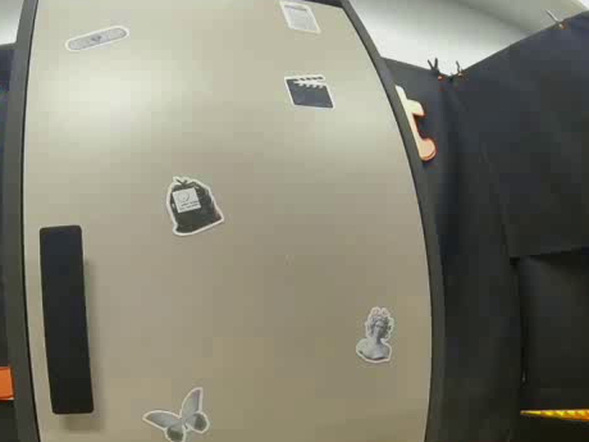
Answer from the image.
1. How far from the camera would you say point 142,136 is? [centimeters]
31.6 centimeters or so.
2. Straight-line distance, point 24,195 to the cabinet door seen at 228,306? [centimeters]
I'd say 18.7 centimeters.
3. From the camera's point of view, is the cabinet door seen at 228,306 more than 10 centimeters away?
yes
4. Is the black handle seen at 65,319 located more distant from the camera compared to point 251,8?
no
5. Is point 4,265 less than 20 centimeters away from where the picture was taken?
no
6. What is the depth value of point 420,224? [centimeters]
That's 40.0 centimeters.
